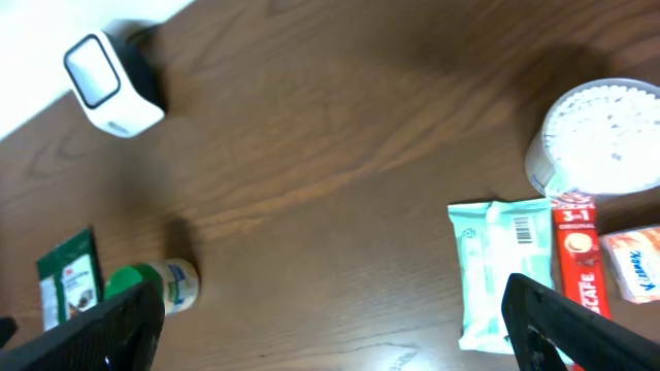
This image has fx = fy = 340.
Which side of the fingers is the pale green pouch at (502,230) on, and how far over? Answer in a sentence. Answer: The arm's lateral step to align the jaws with the pale green pouch at (502,230) is 6.3 inches to the right.
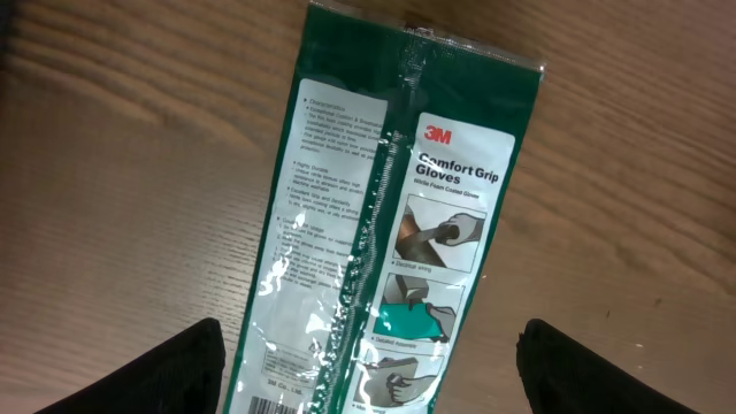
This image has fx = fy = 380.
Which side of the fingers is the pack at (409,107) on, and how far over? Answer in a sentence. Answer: The arm's lateral step to align the jaws with the pack at (409,107) is 0.9 inches to the right.
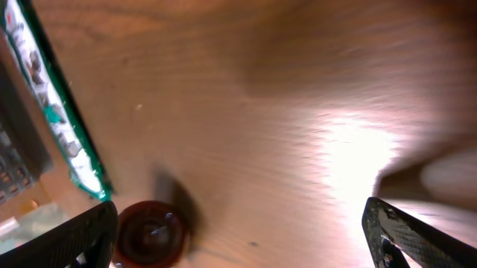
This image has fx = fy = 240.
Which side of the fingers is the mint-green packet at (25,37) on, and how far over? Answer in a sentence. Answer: The arm's lateral step to align the jaws with the mint-green packet at (25,37) is 8.8 inches to the left.
